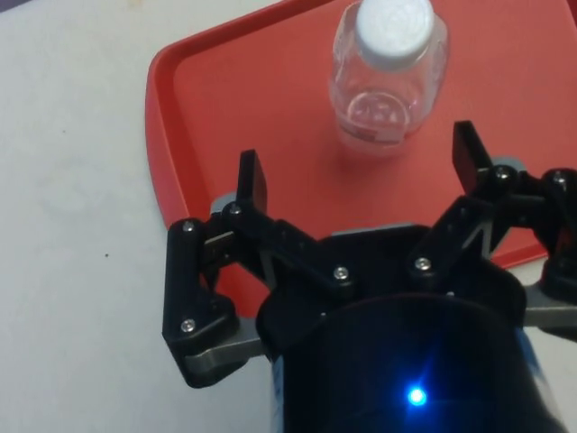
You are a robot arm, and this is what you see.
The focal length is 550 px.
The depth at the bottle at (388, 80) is 25.9 centimetres.
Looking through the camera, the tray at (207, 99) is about 47.0 centimetres away.
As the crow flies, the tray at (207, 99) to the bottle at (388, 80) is 24.4 centimetres.
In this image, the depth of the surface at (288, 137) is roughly 46.2 centimetres.
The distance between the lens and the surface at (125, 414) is 48.7 centimetres.
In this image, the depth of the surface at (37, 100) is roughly 49.4 centimetres.
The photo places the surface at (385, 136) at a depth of 32.2 centimetres.
